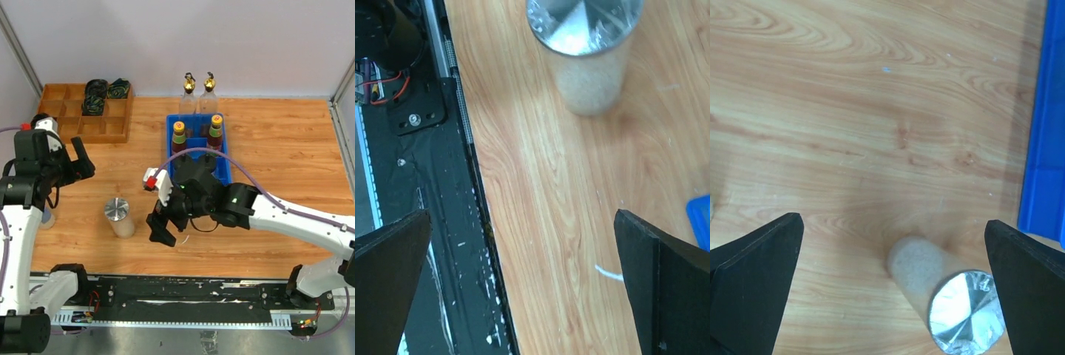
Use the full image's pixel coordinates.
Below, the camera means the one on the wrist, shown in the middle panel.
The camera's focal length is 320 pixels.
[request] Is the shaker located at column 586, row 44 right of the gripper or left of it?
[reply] Right.
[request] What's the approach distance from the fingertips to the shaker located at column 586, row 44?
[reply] 3.7 inches.
